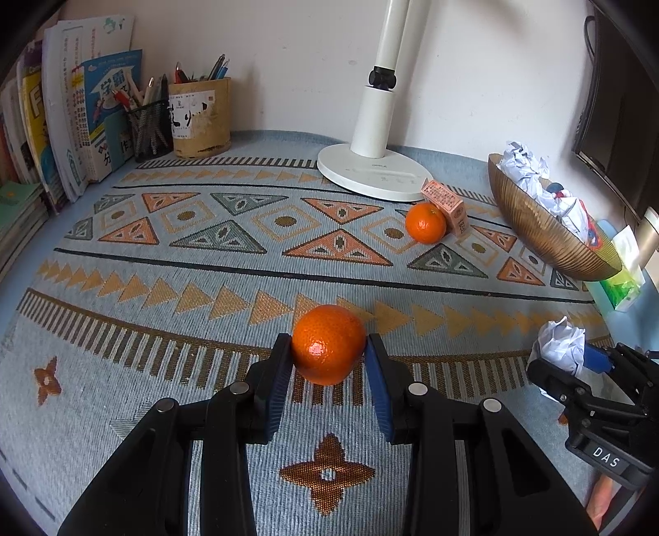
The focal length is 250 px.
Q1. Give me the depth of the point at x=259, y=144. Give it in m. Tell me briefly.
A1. Looking through the camera, the point at x=259, y=144 is about 0.352 meters away.

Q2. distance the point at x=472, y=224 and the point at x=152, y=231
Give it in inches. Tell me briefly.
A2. The distance from the point at x=472, y=224 to the point at x=152, y=231 is 13.6 inches.

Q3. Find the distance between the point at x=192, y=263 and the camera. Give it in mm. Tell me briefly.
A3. From the viewpoint of this photo, the point at x=192, y=263 is 173 millimeters away.

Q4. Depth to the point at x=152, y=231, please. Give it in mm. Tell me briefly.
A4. The point at x=152, y=231 is at a depth of 192 millimeters.

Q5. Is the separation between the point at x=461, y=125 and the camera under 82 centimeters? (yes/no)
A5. yes

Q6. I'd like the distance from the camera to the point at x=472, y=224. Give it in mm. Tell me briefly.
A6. Along the camera's viewing axis, the point at x=472, y=224 is 266 millimeters out.

